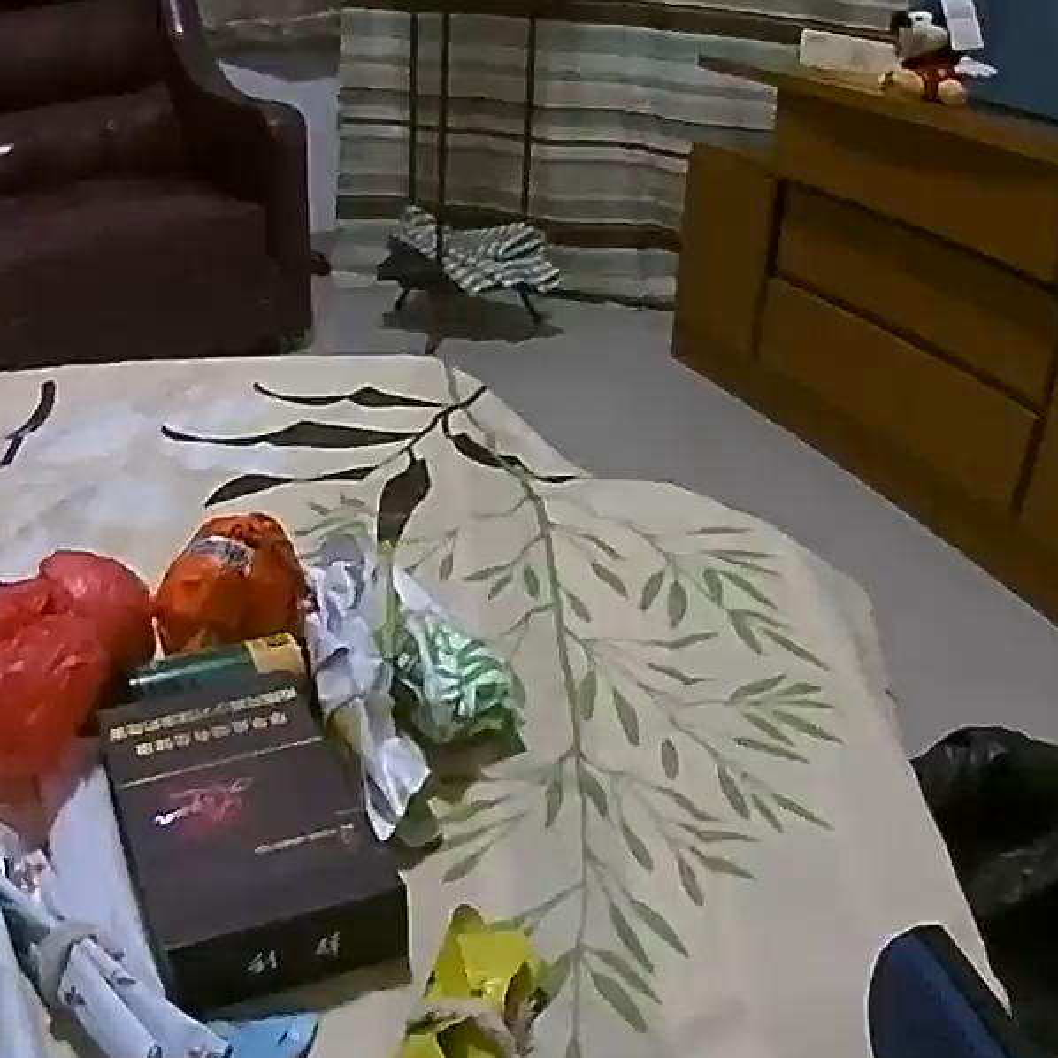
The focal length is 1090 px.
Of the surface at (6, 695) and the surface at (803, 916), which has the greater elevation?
surface at (6, 695)

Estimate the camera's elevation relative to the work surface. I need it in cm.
19.7

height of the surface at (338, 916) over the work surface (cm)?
1.7

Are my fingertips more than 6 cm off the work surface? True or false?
true

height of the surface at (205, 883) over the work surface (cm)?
2.0

